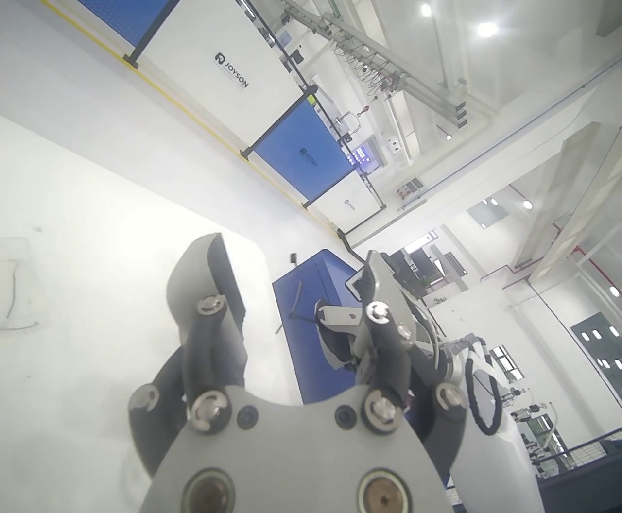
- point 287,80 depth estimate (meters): 2.56
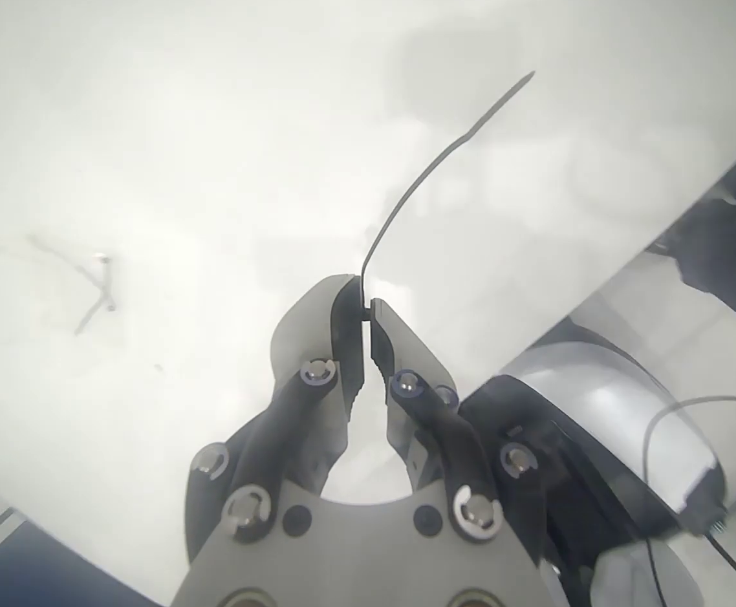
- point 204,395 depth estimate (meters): 0.28
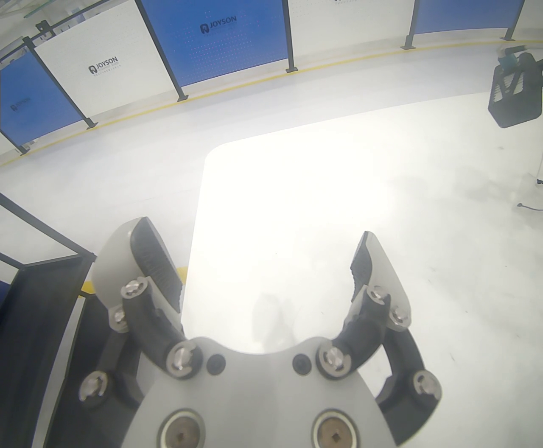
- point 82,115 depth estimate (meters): 2.72
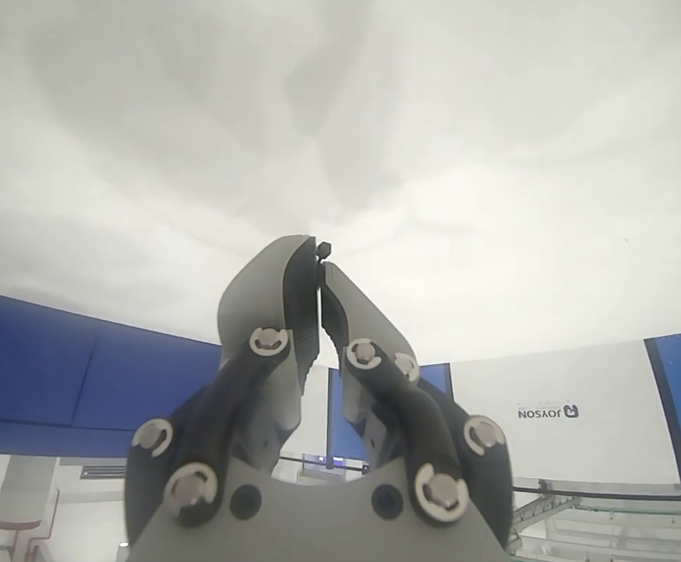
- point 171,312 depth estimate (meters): 0.31
